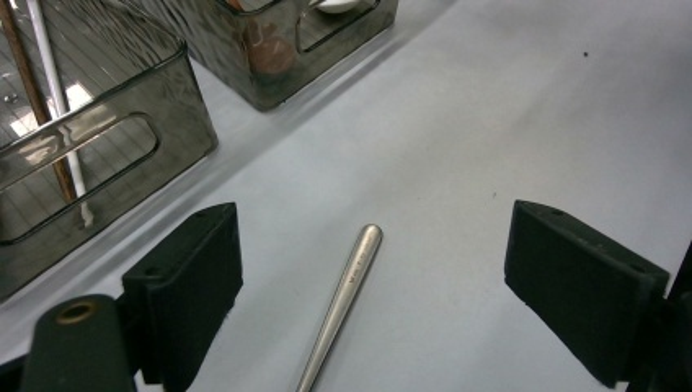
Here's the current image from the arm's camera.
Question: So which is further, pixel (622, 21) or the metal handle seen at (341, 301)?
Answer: Pixel (622, 21) lies farther out.

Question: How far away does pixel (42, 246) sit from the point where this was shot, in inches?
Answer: 6.8 in.

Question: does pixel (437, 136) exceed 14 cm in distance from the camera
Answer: Yes

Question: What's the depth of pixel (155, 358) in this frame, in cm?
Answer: 6.5 cm or so.

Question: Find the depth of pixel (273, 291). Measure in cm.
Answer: Pixel (273, 291) sits about 19.2 cm away.

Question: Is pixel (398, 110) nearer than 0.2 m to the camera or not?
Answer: No

